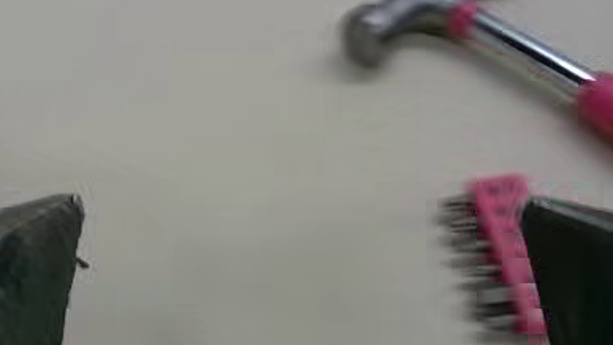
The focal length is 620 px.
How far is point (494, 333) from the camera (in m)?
0.158
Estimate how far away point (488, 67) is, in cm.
22.0
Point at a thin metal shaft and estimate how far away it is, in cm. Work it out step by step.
Pixel: (493, 35)
Edge pixels: (474, 23), (582, 86)
Span in pixels = √((582 - 474)² + (86 - 23)²) = 125 px
Real span ≈ 4.3 cm
Depth = focal length · real span / span in pixels = 620 · 4.3 / 125 = 21.3 cm
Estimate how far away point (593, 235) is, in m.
0.078
